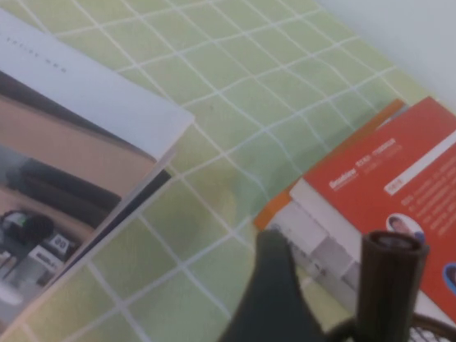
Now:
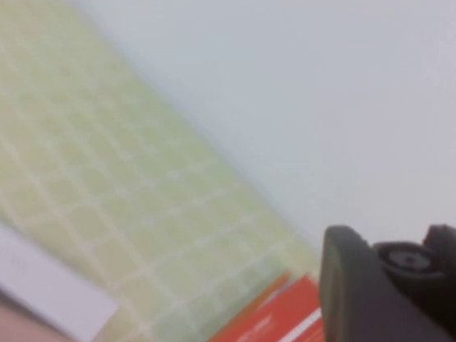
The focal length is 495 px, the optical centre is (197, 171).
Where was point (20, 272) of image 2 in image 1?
[58, 73]
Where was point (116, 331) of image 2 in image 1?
[190, 158]
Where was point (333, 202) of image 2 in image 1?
[452, 15]
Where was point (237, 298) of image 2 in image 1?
[336, 128]
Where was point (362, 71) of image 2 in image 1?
out of view
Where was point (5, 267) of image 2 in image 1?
[37, 66]
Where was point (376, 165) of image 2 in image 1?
out of view
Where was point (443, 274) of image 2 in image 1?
on the gripper
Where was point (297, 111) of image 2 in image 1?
out of view
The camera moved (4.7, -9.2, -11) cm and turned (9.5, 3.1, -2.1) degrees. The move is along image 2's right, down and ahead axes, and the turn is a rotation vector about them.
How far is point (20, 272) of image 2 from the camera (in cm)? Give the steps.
In image 1: (58, 73)
Lens distortion: small
With the camera's turn undone = (58, 73) rotated by (-9.5, -3.1, 2.1) degrees = (34, 150)
Parallax in y = 150 - 272 = -122 px
Pixels from centre = 150 - 171 = -21 px
Depth = (focal length · move down - pixels from centre · move ahead) / parallax = (495 · (-9.2) - (-21) · (-11)) / (-122) = (-4554 - 231) / (-122) = -4785 / (-122) = 39.2 cm
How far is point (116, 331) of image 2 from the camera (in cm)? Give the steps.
In image 1: (190, 158)
Lens distortion: small
With the camera's turn undone = (190, 158) rotated by (-9.5, -3.1, 2.1) degrees = (162, 240)
Parallax in y = 240 - 331 = -91 px
Pixels from centre = 240 - 171 = 69 px
Depth = (focal length · move down - pixels from centre · move ahead) / parallax = (495 · (-9.2) - 69 · (-11)) / (-91) = (-4554 - (-759)) / (-91) = -3795 / (-91) = 41.7 cm
